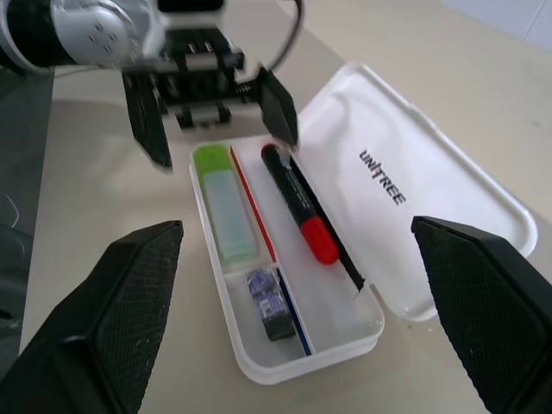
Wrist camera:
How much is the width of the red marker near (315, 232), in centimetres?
1.5 centimeters.

